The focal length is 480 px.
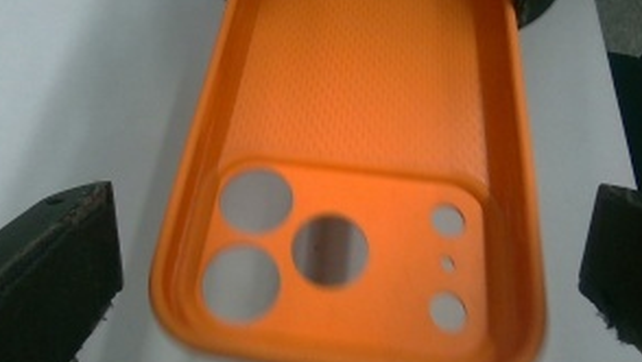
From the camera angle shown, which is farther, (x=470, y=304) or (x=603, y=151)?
(x=603, y=151)

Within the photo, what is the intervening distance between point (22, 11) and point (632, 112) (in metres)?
0.38

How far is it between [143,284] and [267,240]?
87 millimetres

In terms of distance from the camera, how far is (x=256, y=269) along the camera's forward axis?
0.18m

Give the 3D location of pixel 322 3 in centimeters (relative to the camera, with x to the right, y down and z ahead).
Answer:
(0.0, -5.3, 13.8)

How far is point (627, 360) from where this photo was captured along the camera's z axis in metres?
0.18

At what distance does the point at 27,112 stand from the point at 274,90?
0.13m

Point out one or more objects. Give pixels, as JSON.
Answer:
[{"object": "case", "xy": [348, 234]}]

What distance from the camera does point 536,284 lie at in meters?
0.09

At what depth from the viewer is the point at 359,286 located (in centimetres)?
10.2

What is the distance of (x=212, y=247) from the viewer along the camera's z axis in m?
0.10

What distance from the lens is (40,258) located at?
0.06 meters

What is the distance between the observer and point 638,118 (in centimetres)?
33.7

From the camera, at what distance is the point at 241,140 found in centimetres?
11.8

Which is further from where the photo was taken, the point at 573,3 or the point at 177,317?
the point at 573,3

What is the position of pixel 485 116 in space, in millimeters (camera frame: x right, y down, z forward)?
(42, -17, 123)

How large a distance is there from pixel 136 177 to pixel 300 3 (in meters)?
0.10
